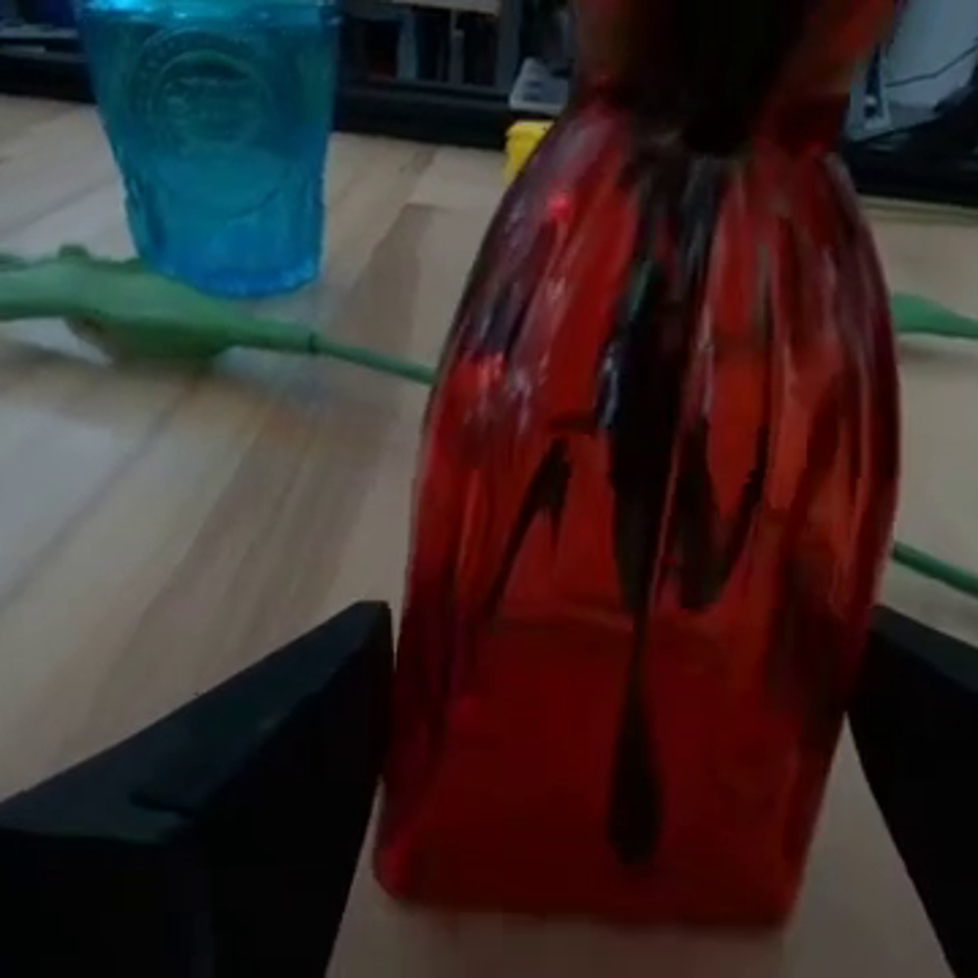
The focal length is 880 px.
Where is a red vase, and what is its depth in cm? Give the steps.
Location: (658, 487)
Endpoints: (426, 426), (896, 478)
Size in pixels = √((896 − 426)² + (478 − 426)²) = 473 px
Real size ≈ 4.8 cm
Depth = focal length × real size / size in pixels = 880 × 4.8 / 473 = 8.9 cm
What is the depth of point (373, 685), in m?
0.095
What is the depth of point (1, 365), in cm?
21.2
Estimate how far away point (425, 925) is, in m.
0.105
